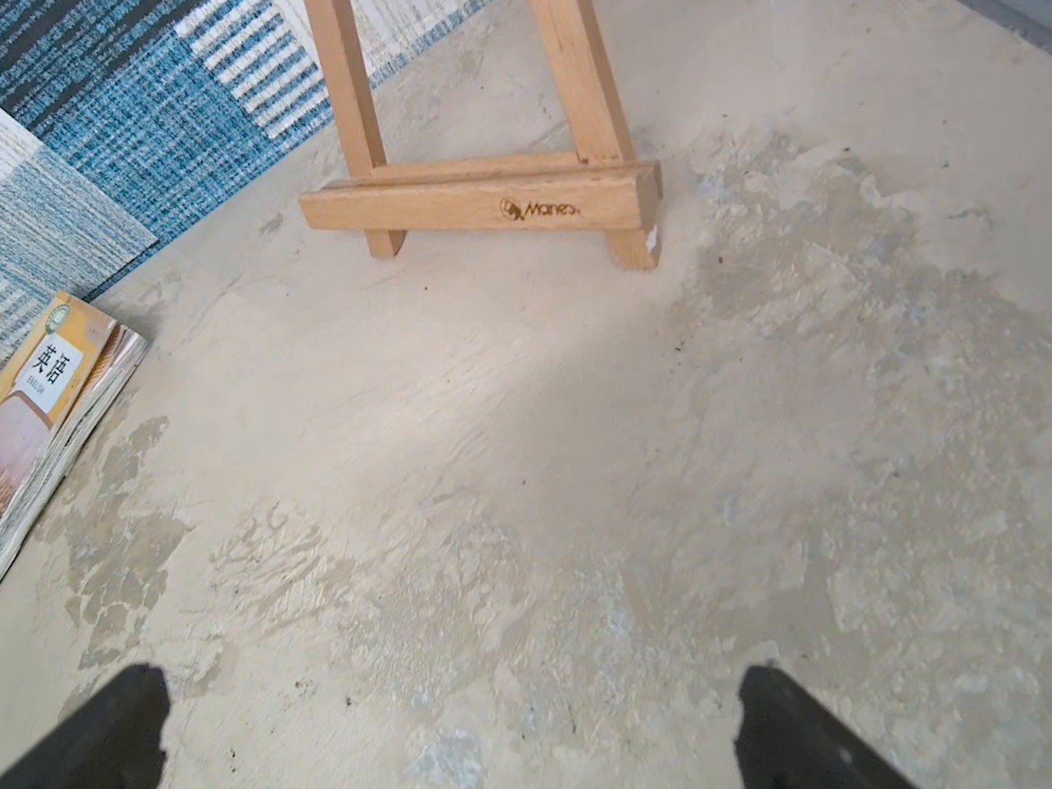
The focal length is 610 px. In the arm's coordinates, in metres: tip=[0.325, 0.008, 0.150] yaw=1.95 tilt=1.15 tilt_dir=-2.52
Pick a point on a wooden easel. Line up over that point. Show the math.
Wooden easel: pixel (589, 189)
Spot straight below the gripper: (660, 772)
Gap right in the picture: about 0.024 m (as if seen from straight overhead; perspective puts the point's pixel left of the landing spot)
Gap up in the picture: about 0.176 m
Picture right, in the arm's axes = (cos(yaw), sin(yaw)) = (cos(1.95), sin(1.95)) = (-0.370, 0.929)
Picture up, in the arm's axes = (-sin(yaw), cos(yaw)) = (-0.929, -0.370)
Move = gap right * picture right + gap up * picture up = 0.024 * (-0.370, 0.929) + 0.176 * (-0.929, -0.370) = (-0.172, -0.043) m
Target = tip + move = (0.325, 0.008) + (-0.172, -0.043) = (0.153, -0.035) m
Distance to move = sqrt((-0.172)^2 + (-0.043)^2) = 0.177 m
Lined up before moving (within 0.02 m)? 0.177 >= 0.02, so no
